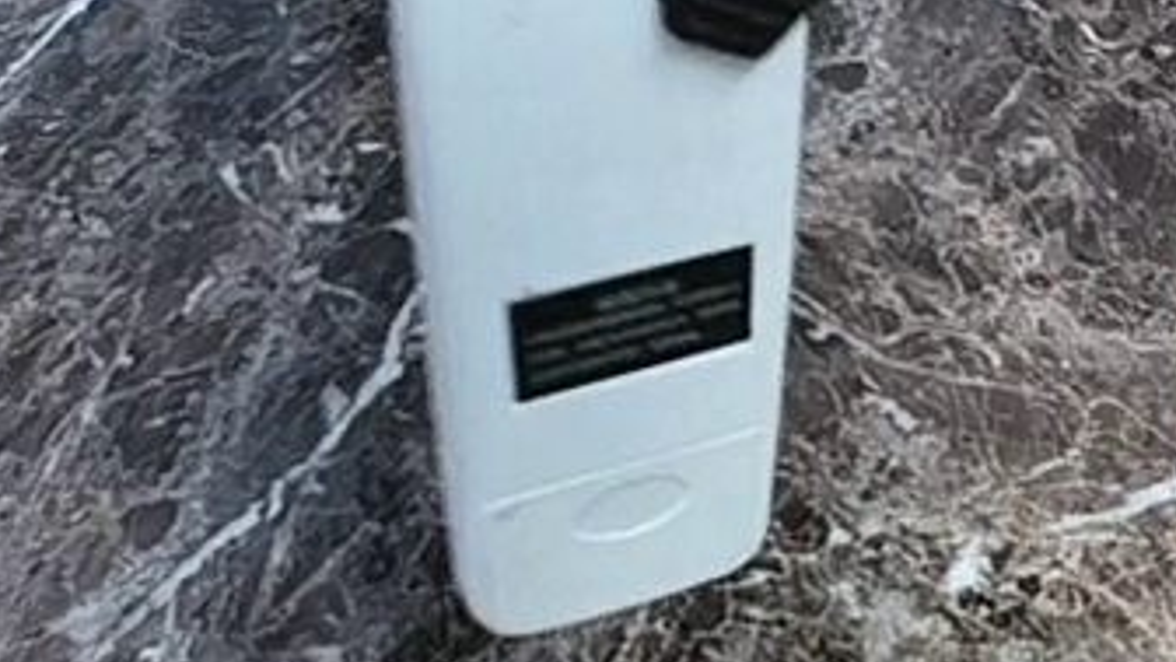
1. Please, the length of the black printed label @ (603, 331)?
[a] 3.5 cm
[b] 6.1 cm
[a] 3.5 cm
